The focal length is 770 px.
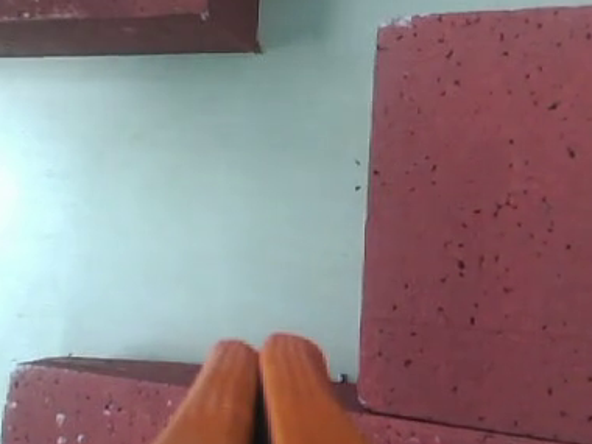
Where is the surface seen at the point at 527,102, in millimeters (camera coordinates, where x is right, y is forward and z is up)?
(65, 218, 34)

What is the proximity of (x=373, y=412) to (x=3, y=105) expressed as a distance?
21.7 cm

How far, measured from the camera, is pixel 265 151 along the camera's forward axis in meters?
0.297

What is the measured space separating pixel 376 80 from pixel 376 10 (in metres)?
0.065

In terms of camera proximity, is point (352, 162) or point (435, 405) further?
point (352, 162)

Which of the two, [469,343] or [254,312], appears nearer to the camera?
[469,343]

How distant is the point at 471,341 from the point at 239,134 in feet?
0.423

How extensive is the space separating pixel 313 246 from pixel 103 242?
9.1cm

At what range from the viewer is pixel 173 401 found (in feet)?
0.816

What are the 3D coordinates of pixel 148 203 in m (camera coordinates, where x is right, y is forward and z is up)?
(-0.060, 0.312, 0.008)

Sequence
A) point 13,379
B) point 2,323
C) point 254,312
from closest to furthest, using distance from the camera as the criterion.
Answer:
point 13,379 < point 254,312 < point 2,323

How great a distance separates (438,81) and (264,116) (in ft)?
0.294

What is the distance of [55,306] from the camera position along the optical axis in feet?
1.059

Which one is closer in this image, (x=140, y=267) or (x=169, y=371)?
(x=169, y=371)

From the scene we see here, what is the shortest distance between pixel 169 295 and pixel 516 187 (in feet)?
0.487

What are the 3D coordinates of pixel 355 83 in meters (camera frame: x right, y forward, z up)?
(0.022, 0.287, 0.052)

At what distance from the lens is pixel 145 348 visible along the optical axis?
0.308 metres

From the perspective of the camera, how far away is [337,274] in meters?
0.285

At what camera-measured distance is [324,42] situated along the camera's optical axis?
29.2 cm

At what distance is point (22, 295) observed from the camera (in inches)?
12.93

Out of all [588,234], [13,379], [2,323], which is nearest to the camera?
[588,234]

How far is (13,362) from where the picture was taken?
12.90 inches

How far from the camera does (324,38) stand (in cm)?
29.3
